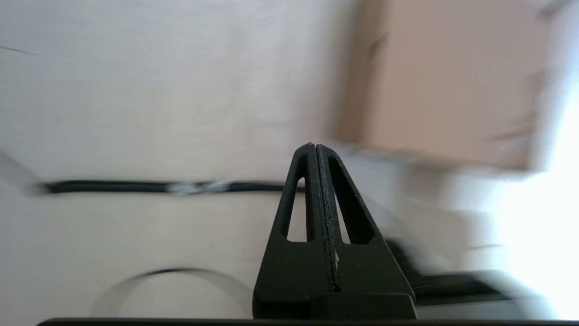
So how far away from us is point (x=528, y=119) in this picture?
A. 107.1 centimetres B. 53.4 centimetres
B
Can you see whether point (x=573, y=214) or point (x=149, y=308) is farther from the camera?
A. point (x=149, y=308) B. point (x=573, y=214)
B
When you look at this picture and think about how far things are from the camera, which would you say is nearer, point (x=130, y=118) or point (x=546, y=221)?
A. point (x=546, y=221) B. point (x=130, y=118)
B
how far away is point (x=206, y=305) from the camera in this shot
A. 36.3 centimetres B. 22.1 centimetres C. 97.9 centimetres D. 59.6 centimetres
D
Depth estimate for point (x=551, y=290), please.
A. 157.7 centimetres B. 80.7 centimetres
B
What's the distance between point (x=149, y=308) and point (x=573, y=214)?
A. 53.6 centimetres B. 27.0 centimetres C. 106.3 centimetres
C
